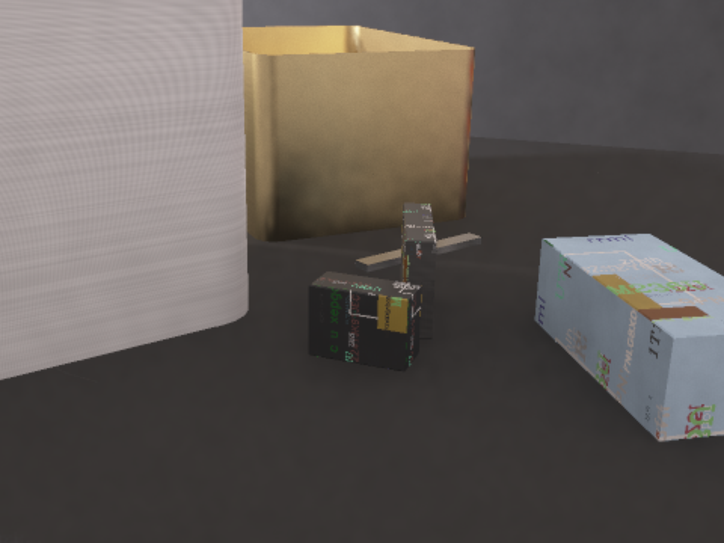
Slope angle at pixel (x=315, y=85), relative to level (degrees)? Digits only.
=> 90
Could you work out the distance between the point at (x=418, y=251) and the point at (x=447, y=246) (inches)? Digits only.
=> 7.3
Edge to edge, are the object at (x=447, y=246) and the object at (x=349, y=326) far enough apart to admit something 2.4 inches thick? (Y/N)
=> Y
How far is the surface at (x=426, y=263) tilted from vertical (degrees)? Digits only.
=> 0
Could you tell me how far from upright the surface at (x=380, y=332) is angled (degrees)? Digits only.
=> 0
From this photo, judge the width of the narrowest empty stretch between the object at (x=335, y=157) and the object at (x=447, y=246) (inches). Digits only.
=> 2.1
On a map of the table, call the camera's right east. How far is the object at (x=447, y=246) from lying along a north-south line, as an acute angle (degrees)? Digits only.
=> 51
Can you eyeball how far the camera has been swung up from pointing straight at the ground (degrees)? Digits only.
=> 71
